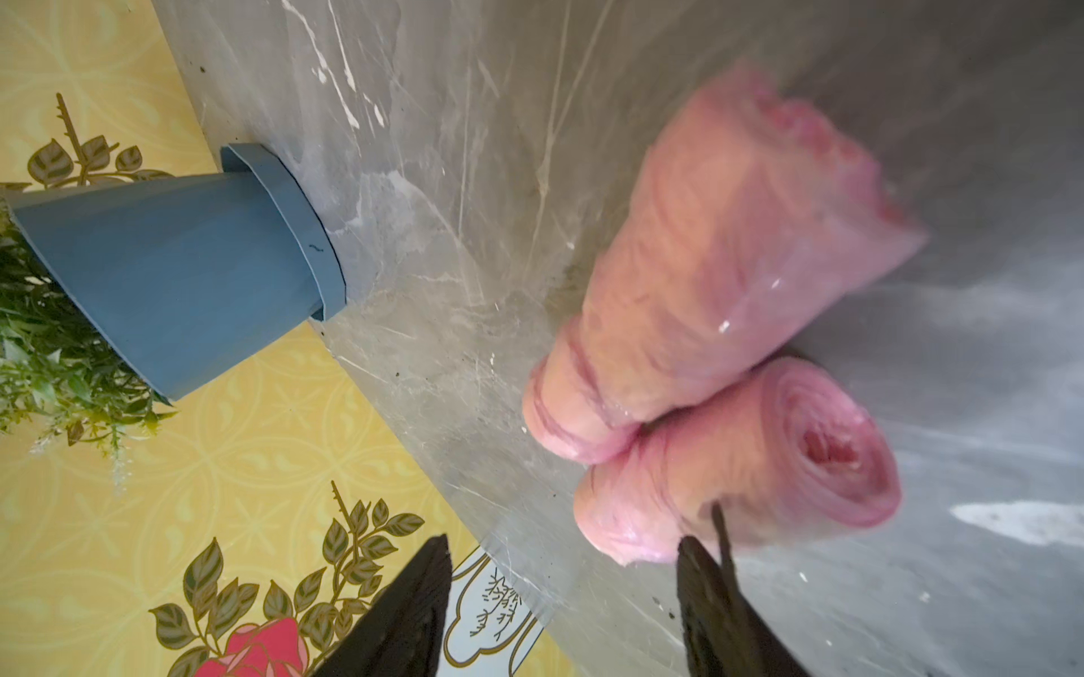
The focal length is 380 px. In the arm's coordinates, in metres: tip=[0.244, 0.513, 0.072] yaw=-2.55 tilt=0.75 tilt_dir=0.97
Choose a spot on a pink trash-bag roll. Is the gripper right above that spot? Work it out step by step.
Pink trash-bag roll: at (777, 449)
Where the gripper would land: (628, 460)
Error right in the image ≈ 0.029 m
Error up in the image ≈ 0.036 m
Image right, in the arm's axes = (cos(yaw), sin(yaw)) = (cos(-2.55), sin(-2.55)) = (-0.830, -0.558)
Image up, in the arm's axes = (-sin(yaw), cos(yaw)) = (0.558, -0.830)
Move = error right * image right + error up * image up = 0.029 * (-0.830, -0.558) + 0.036 * (0.558, -0.830) = (-0.004, -0.046) m
Target = tip + move = (0.244, 0.513) + (-0.004, -0.046) = (0.240, 0.467) m
Length of the move = sqrt((-0.004)^2 + (-0.046)^2) = 0.046 m
Lined up (within 0.02 m)? 0.046 >= 0.02, so no
